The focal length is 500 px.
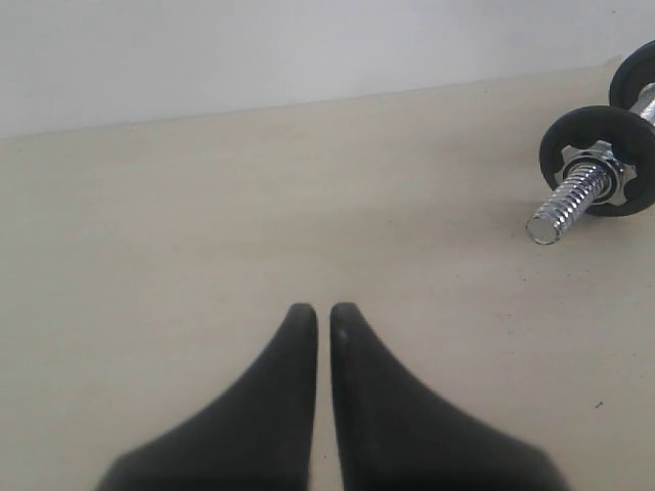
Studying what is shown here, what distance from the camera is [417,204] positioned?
0.393 meters

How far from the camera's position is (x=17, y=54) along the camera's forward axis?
0.516m

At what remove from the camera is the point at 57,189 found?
0.469 meters

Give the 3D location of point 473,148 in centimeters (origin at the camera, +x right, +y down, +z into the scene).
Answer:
(13.3, -6.6, 45.3)

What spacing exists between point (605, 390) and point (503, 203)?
0.164 meters

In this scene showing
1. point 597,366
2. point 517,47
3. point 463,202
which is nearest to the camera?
point 597,366

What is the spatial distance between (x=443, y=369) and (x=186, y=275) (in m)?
0.184

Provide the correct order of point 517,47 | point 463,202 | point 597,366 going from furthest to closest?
point 517,47 > point 463,202 > point 597,366

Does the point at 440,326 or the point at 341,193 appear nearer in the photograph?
the point at 440,326

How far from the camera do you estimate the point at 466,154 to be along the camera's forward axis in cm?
44.6

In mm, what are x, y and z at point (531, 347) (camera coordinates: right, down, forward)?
(112, 68, 275)

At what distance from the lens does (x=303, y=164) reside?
1.513ft

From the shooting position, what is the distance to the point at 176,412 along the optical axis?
0.894 feet

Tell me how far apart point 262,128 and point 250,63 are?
0.069 metres

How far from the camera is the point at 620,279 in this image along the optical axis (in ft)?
1.012

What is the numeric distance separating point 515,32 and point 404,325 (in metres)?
0.383

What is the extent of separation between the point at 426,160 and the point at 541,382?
0.234 meters

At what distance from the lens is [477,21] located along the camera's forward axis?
1.718 feet

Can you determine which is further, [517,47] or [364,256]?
[517,47]

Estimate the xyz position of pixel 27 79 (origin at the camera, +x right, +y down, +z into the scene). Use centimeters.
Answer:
(-31.1, -15.0, 53.1)

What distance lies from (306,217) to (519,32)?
324 millimetres

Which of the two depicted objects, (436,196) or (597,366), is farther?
(436,196)

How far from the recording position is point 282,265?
0.350 metres
